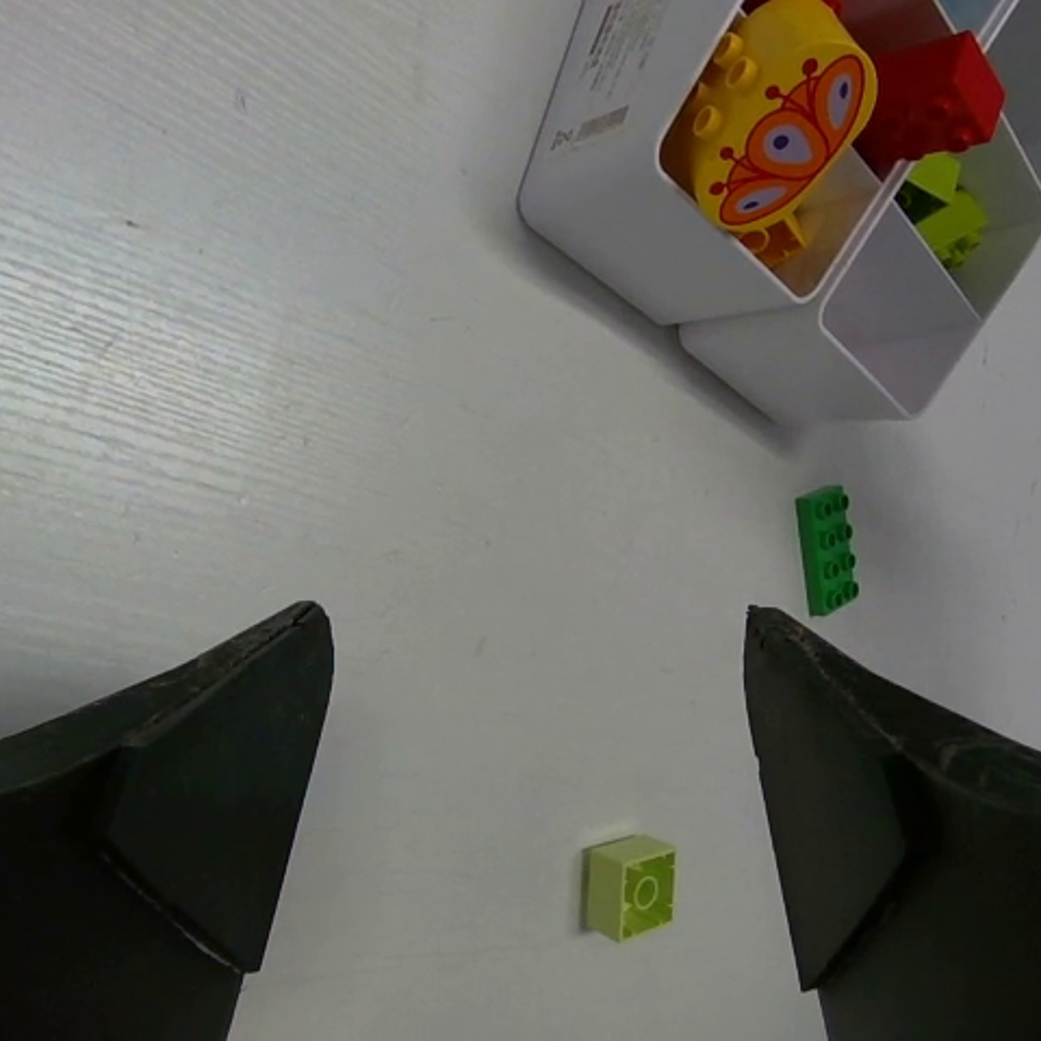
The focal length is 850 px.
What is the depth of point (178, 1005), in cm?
9.2
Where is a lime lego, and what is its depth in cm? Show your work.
Pixel: (632, 888)
Edges: (628, 836), (628, 937)
Span in pixels = 937 - 836 = 101 px
Actual span: about 3.9 cm
Depth = focal length * actual span / span in pixels = 850 * 3.9 / 101 = 32.8 cm
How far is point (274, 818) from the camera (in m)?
0.121
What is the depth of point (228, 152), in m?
0.246
